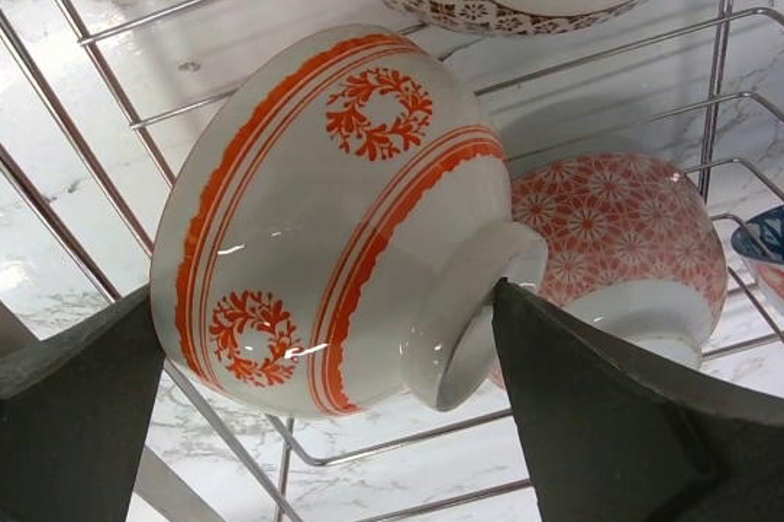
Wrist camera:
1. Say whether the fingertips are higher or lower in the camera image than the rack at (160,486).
higher
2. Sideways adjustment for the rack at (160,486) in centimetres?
left: 4.8 cm
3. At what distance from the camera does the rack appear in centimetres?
15.9 cm
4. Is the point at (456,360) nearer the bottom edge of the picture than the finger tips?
yes
